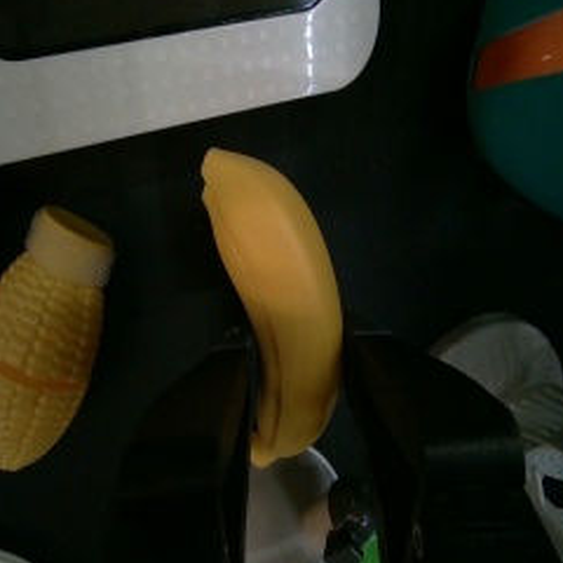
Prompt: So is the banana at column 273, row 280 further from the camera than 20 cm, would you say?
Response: no

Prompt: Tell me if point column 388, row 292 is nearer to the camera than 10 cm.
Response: no

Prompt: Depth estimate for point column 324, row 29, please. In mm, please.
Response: 127 mm

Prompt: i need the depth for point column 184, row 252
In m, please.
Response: 0.162 m

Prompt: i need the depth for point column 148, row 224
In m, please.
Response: 0.155 m

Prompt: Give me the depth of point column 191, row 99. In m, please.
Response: 0.120 m

